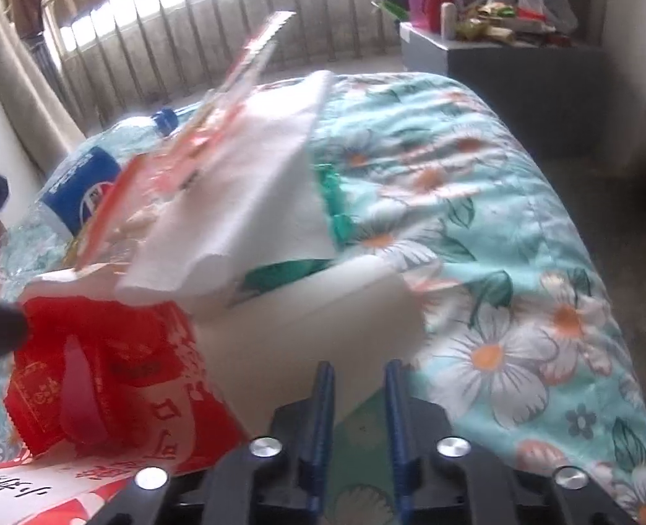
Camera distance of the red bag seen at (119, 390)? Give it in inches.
Close to 6.8 inches.

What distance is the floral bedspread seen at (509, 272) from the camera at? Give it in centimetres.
I'd estimate 19.8 centimetres.

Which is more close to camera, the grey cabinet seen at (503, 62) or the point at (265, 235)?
The point at (265, 235) is in front.

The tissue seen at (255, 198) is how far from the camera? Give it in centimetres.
It's roughly 10.5 centimetres from the lens.

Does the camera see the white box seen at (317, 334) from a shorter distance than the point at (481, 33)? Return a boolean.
true

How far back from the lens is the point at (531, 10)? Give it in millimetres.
The point at (531, 10) sits about 854 millimetres away.

